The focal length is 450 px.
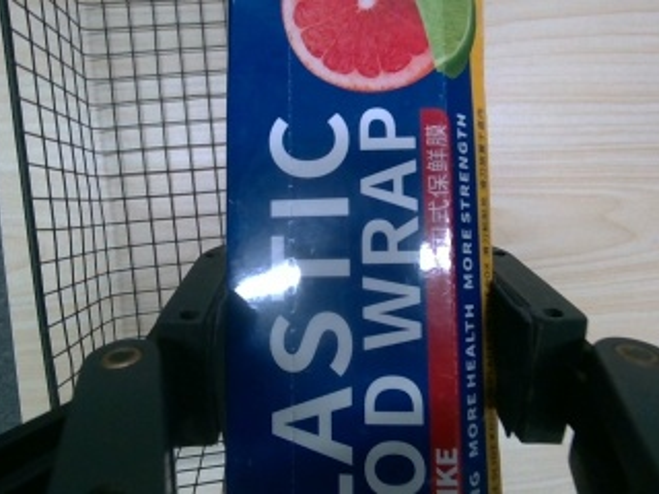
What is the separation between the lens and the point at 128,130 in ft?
0.778

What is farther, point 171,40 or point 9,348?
point 9,348

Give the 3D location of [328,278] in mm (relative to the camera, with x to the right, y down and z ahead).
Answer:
(0, 5, 70)

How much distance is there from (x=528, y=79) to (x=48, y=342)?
0.281 metres

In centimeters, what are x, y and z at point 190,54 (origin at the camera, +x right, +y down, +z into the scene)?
(-7.6, -10.5, 23.9)

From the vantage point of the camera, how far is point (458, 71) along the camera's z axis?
7.4 cm

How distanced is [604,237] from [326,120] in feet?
0.878

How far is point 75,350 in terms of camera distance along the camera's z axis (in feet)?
0.807

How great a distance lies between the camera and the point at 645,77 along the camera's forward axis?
27.4 cm

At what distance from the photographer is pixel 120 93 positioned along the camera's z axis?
0.771 feet

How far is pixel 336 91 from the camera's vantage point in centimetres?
7.3

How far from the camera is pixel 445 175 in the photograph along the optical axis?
72mm

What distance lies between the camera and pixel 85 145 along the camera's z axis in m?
0.234

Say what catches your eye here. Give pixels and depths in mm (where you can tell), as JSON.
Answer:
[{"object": "black wire basket", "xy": [114, 155]}, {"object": "pale wooden table", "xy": [614, 132], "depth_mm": 275}]

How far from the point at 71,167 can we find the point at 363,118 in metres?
0.218

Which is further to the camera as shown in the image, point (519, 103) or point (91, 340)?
point (519, 103)

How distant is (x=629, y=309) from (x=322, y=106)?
29.2cm

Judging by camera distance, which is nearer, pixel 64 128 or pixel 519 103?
pixel 64 128
